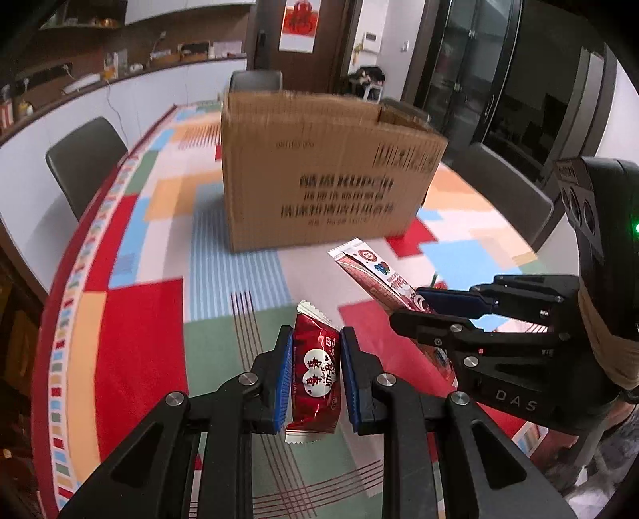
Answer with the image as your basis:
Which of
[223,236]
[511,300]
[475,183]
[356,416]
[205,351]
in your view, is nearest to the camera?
[356,416]

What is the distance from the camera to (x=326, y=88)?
6.633 ft

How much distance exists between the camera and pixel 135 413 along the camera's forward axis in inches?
5.21

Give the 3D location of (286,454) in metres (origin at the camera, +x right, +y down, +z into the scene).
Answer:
(-0.022, 0.133, 0.141)

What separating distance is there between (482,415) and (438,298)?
0.11 metres

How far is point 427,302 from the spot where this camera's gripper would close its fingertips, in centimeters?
8.3

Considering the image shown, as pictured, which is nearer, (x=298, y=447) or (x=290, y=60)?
(x=298, y=447)

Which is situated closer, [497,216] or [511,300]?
[511,300]

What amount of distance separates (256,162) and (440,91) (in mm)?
1970

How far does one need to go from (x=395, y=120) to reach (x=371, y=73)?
2168mm

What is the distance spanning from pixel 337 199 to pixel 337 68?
2.49m

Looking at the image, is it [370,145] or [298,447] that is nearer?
[298,447]

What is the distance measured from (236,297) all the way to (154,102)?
2026mm

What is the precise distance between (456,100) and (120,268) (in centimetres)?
198.5

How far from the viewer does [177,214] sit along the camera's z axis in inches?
11.60

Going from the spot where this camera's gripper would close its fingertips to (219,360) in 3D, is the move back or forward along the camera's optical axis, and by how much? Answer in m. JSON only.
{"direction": "forward", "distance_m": 0.052}

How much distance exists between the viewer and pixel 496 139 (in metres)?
1.41

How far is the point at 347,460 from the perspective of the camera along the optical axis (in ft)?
0.47

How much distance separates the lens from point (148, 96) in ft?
3.83

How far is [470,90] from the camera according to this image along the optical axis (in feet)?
3.46

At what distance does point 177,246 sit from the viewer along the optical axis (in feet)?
0.84

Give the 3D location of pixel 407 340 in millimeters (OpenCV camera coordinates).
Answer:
(88, 67, 221)

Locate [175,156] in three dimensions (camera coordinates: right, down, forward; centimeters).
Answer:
(-29.8, -24.3, 41.6)

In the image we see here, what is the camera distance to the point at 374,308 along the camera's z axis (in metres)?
0.24

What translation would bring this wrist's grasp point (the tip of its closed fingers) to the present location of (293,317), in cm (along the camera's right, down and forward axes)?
(-2.1, 0.7, 9.2)

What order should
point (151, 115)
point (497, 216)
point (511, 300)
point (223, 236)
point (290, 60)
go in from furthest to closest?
point (290, 60), point (151, 115), point (497, 216), point (223, 236), point (511, 300)

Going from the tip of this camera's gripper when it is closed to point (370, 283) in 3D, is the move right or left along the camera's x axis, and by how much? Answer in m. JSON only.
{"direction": "right", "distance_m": 0.034}
